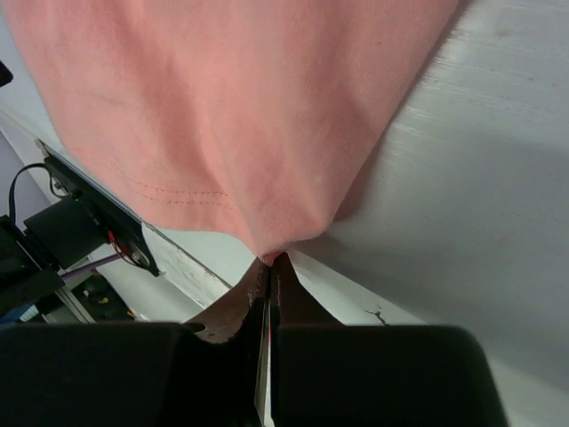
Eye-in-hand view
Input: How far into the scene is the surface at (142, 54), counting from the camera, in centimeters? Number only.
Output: 10.8
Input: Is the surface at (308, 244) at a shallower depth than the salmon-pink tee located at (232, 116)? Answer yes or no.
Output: No
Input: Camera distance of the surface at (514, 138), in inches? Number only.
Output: 2.7
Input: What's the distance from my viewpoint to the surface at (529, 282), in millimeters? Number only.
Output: 84
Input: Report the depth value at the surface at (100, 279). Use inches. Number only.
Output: 30.0
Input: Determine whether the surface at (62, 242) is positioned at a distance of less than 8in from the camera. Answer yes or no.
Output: No
